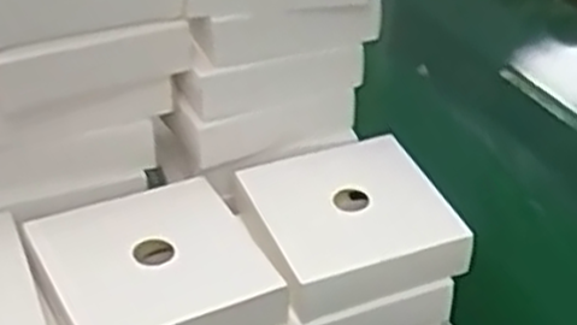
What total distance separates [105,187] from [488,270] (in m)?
0.655

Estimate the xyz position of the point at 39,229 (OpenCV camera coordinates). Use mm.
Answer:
(-130, 35, 515)

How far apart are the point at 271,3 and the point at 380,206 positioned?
128 millimetres

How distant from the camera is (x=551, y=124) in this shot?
40.99 inches

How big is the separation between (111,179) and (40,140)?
0.158ft

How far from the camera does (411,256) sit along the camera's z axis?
495 millimetres

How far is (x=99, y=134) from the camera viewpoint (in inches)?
20.95

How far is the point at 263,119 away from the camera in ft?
1.823

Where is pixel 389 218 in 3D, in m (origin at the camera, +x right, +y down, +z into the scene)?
(0.056, 0.031, 0.514)

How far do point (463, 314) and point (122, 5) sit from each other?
0.702m

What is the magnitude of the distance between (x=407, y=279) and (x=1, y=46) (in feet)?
0.779

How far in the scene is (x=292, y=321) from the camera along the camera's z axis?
19.15 inches

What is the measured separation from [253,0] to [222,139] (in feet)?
0.274

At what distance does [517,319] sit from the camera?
3.514 feet

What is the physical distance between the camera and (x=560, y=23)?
3.531ft

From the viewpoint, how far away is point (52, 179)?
53.7 centimetres

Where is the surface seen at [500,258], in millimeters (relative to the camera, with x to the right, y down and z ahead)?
(251, 114, 1096)

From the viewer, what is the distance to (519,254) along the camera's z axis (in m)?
1.079
